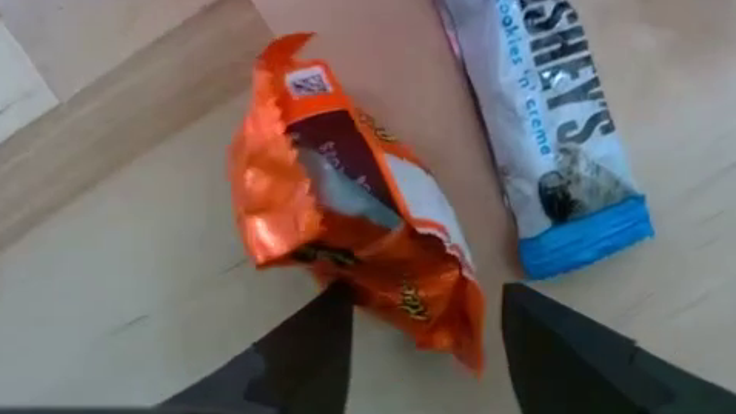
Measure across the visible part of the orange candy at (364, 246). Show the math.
Real span ≈ 6.7 cm
Endpoints: (247, 104), (462, 363)
Span in the image = √((462 - 247)² + (363 - 104)²) = 337 px
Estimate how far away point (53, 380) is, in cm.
12.2
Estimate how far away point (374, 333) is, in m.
0.123
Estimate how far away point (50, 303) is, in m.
0.121
